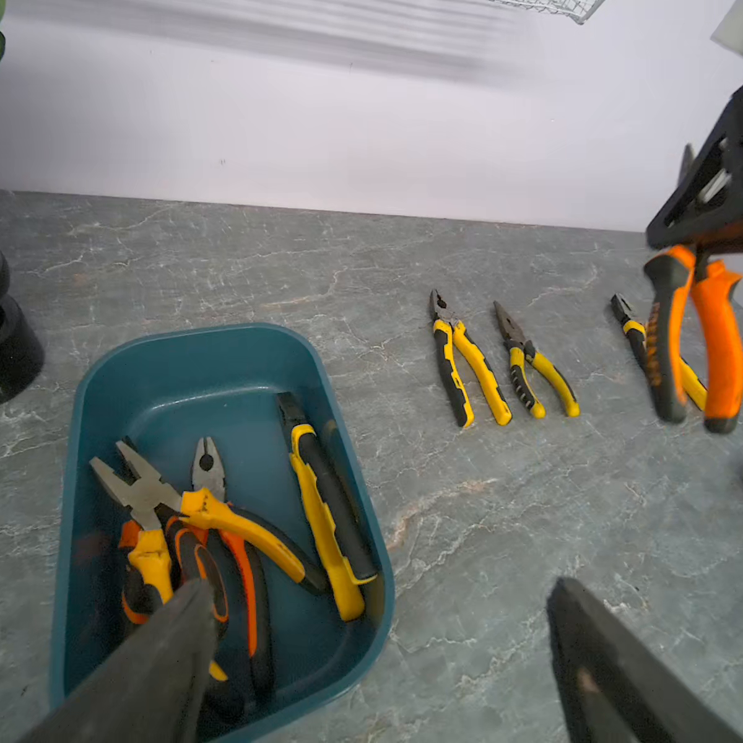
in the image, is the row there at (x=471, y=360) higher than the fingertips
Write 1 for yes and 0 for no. 1.
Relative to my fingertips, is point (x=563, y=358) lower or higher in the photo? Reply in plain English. Point (x=563, y=358) is higher in the photo.
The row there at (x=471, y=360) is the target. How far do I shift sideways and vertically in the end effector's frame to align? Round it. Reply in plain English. The alignment correction needed for the row there at (x=471, y=360) in the gripper frame is 10 centimeters to the right and 10 centimeters down.
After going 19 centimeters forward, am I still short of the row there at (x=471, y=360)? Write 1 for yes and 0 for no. 1
